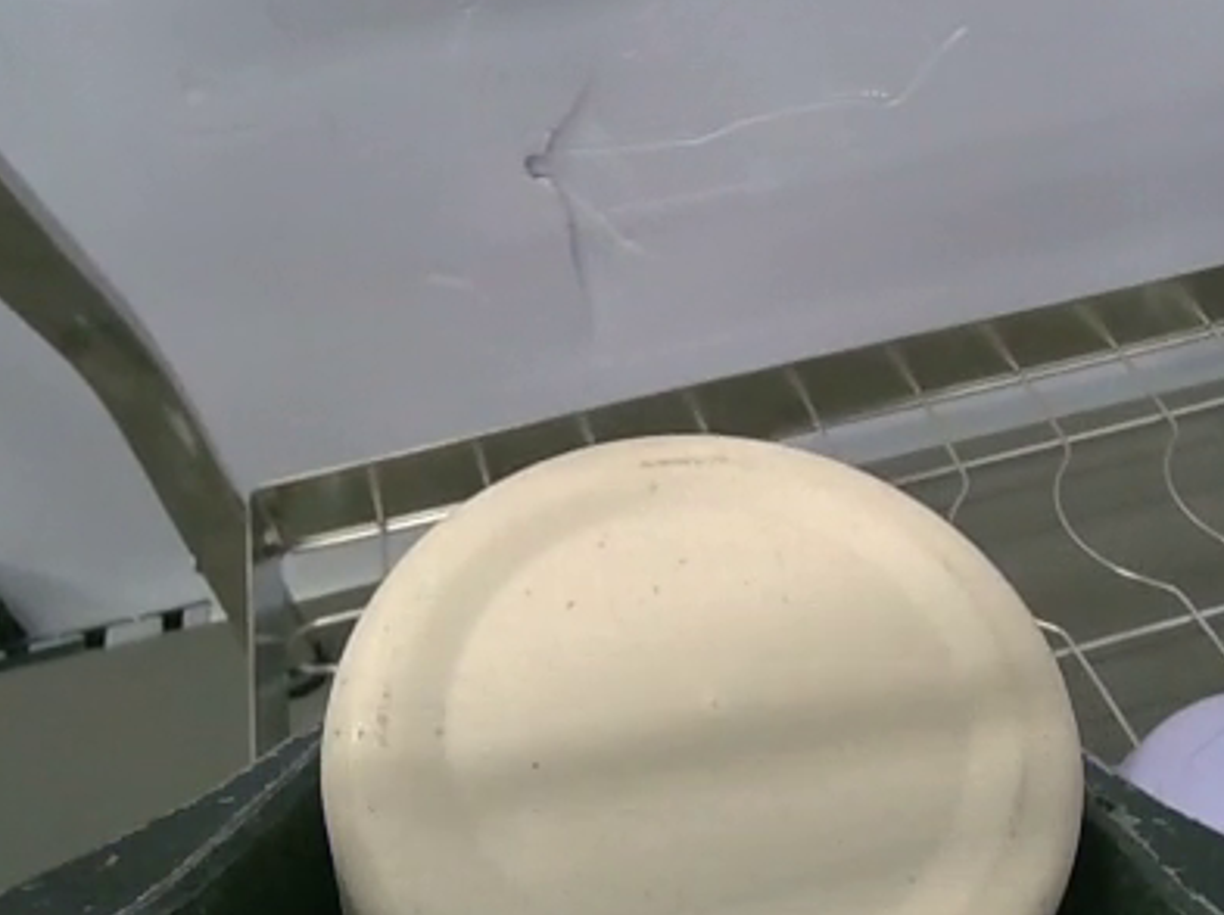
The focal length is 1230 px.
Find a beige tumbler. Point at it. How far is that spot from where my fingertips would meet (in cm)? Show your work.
Where the fingertips would meet: at (688, 736), depth: about 14.9 cm
Beige tumbler: at (702, 745), depth: about 9.9 cm
Ahead = object depth - fingertip depth = 9.9 - 14.9 = -5.0 cm
Right of the fingertips: about 0.2 cm
Down from the fingertips: about -0.6 cm
Total distance = sqrt(ahead^2 + right^2 + down^2) = sqrt((-5.0)^2 + 0.2^2 + (-0.6)^2) = 5.0 cm
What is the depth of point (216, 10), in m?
0.37
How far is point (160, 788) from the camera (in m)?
0.40
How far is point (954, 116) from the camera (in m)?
0.47
